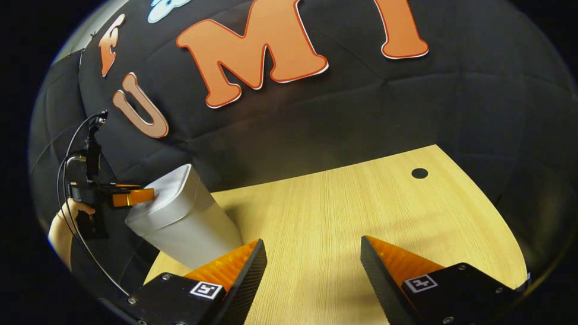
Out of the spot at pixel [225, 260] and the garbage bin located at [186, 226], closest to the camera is the spot at pixel [225, 260].
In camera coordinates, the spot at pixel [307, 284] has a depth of 34.2 centimetres.
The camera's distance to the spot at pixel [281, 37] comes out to 39.1 centimetres.
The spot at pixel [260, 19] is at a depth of 35.8 centimetres.
